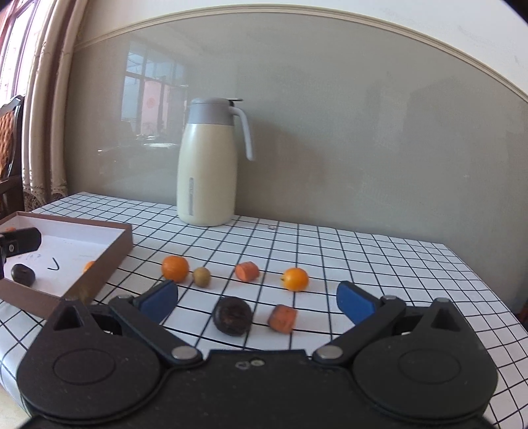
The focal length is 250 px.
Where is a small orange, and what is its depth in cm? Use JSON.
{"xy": [296, 279], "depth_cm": 32.0}
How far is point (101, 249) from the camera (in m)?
0.364
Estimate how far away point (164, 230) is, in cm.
47.9
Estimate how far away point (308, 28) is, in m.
0.454
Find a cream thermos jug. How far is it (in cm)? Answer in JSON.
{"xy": [206, 188], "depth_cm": 48.5}
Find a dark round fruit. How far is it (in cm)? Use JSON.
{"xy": [231, 313], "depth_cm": 24.1}
